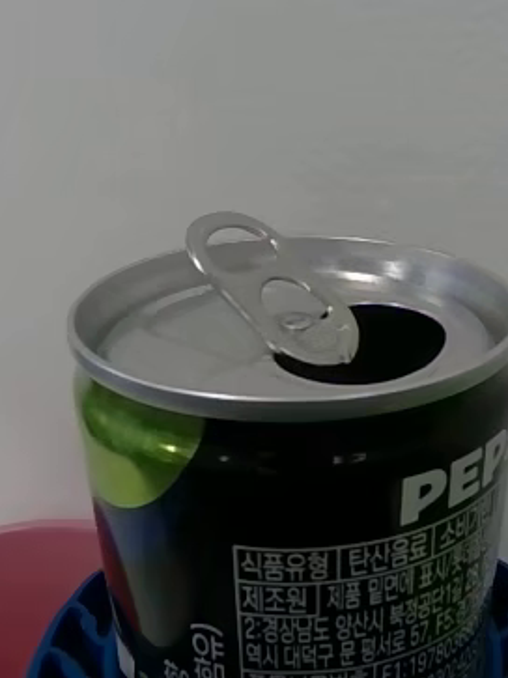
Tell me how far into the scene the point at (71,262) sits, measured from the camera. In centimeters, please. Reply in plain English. From where the picture was taken, the point at (71,262) is about 25.1 centimeters away.
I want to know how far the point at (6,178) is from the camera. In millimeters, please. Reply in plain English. The point at (6,178) is at a depth of 250 millimeters.
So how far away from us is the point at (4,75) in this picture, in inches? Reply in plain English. Seen from the camera, the point at (4,75) lies at a depth of 9.0 inches.
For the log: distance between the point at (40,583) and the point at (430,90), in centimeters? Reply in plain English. The real-world distance between the point at (40,583) and the point at (430,90) is approximately 25.5 centimeters.
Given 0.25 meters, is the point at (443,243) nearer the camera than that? Yes
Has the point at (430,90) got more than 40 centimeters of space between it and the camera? No
